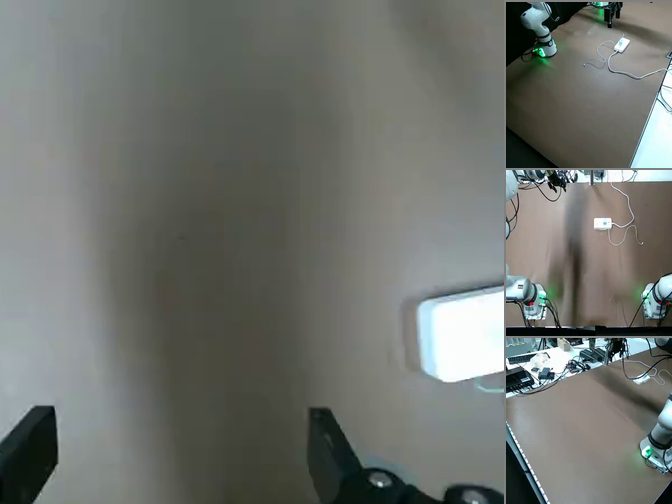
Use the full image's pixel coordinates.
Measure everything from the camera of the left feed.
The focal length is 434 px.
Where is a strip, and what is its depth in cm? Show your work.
Location: (490, 330)
Edge pixels: (484, 289), (500, 371)
Span in the image = sqrt((500 - 484)^2 + (371 - 289)^2) = 84 px
Physical span: about 9.1 cm
Distance = focal length * physical span / span in the image = 434 * 9.1 / 84 = 47.0 cm
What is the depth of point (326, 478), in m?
0.116
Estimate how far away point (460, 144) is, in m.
0.473
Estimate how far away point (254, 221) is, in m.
0.434
